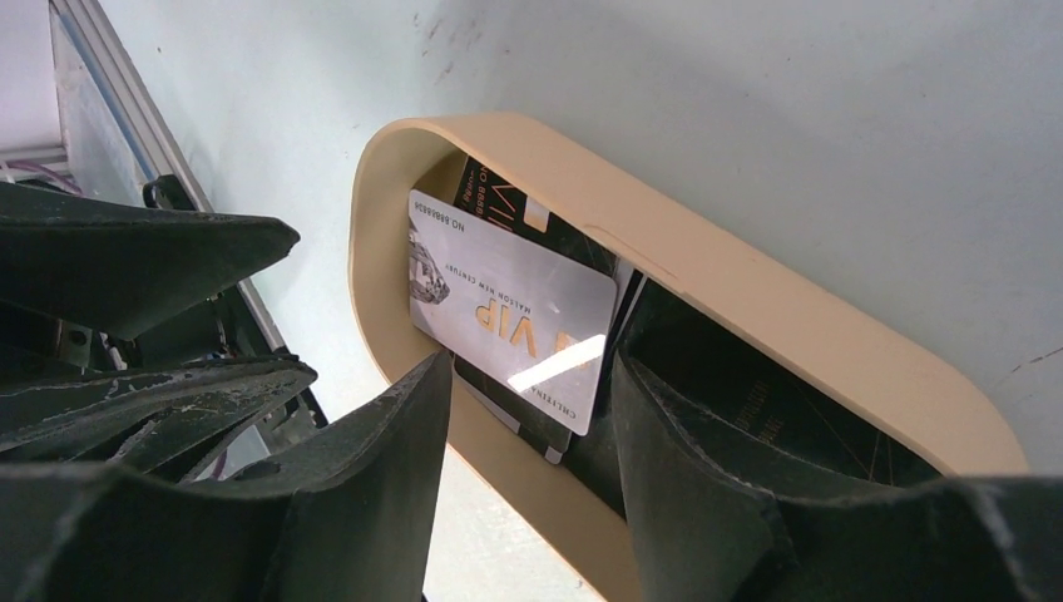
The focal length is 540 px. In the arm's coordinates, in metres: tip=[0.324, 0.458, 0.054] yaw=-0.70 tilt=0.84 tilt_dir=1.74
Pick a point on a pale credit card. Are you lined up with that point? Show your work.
Pale credit card: pixel (510, 304)
Spot straight below the gripper: (559, 345)
Offset right in the picture ≈ -0.020 m
Offset up in the picture ≈ 0.008 m
Picture right, in the arm's axes = (cos(yaw), sin(yaw)) = (cos(-0.70), sin(-0.70)) = (0.765, -0.644)
Picture up, in the arm's axes = (-sin(yaw), cos(yaw)) = (0.644, 0.765)
Move = offset right × picture right + offset up × picture up = -0.020 × (0.765, -0.644) + 0.008 × (0.644, 0.765) = (-0.010, 0.019) m
Goal = tip + move = (0.324, 0.458) + (-0.010, 0.019) = (0.314, 0.477) m
Length of the move = √((-0.010)² + 0.019²) = 0.021 m
Lined up (within 0.02 m)? 0.021 ≥ 0.02, so no
